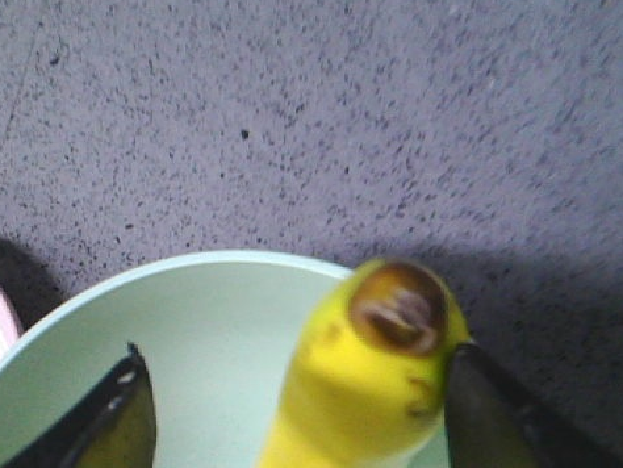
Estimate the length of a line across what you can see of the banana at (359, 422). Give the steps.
True span: about 3.5 cm
Edges: (280, 393), (420, 446)
Span in the image = sqrt((420 - 280)^2 + (446 - 393)^2) = 150 px
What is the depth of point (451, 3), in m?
0.292
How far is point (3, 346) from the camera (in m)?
0.299
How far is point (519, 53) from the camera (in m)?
0.274
